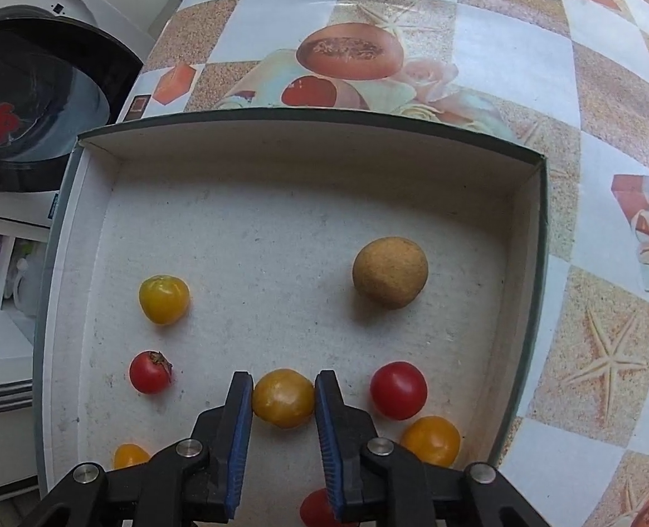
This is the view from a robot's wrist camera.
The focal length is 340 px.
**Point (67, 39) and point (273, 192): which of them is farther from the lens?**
point (67, 39)

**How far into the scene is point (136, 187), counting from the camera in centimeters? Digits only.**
16.1

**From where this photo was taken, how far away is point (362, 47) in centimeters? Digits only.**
14.4

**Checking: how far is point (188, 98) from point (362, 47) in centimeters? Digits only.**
9.8

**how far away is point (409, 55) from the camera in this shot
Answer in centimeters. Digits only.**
13.8

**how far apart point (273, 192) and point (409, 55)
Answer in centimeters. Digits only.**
9.4

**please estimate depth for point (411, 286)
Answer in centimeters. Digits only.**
10.6

